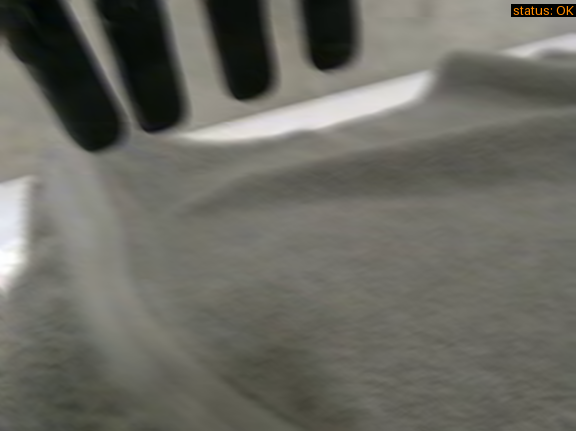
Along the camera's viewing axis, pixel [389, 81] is 31 inches out.
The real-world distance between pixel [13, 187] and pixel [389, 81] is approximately 17 inches.
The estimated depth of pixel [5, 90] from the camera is 26 inches.
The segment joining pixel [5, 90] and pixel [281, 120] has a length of 11 inches.
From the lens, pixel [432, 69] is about 32 inches away.
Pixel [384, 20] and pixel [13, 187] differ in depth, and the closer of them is pixel [13, 187].
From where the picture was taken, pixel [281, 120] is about 28 inches away.
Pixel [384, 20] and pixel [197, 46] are 9 inches apart.
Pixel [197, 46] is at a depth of 28 inches.
